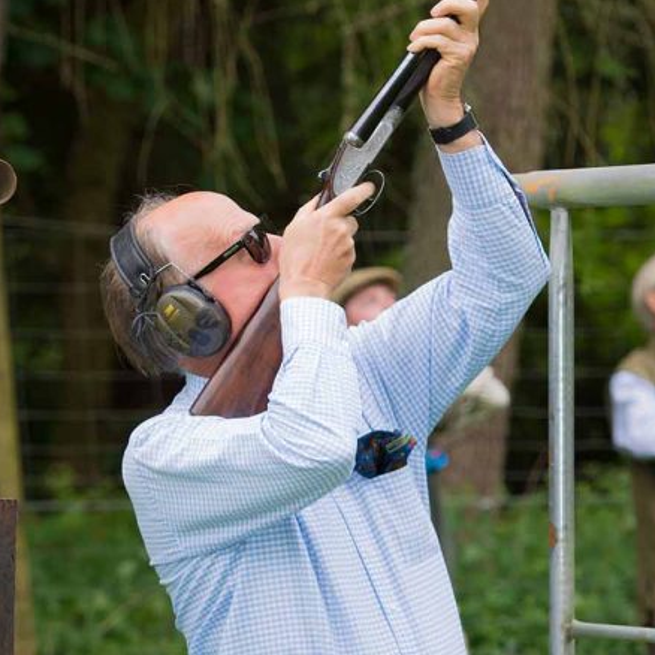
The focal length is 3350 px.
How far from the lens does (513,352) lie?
12414mm

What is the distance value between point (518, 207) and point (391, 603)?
0.62 metres

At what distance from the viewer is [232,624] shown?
15.4ft

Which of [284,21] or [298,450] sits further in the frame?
[284,21]

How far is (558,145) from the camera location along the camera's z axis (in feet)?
52.0

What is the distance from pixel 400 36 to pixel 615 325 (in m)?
7.94

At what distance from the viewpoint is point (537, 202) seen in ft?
17.1

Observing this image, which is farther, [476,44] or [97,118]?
[97,118]

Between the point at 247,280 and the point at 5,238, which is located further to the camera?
the point at 5,238

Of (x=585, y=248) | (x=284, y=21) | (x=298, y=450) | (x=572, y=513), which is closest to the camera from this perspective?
(x=298, y=450)

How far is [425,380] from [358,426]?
10.7 inches

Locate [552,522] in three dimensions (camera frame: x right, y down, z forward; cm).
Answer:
(35, 31, 524)

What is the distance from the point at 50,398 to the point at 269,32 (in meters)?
4.75

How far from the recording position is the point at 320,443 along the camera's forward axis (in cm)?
433

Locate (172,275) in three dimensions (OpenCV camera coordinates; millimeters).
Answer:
(-223, -74, 4827)

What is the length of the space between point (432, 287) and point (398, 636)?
2.06 feet

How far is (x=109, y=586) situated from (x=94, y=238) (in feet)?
27.1

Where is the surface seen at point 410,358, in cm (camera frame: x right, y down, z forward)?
(12, 5, 501)

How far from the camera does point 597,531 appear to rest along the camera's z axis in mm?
14574

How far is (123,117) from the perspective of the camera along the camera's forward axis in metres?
21.3

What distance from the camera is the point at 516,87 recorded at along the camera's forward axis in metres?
11.5

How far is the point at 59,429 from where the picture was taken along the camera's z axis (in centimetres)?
2176

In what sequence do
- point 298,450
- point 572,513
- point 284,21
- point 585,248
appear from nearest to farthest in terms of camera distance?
point 298,450 < point 572,513 < point 585,248 < point 284,21
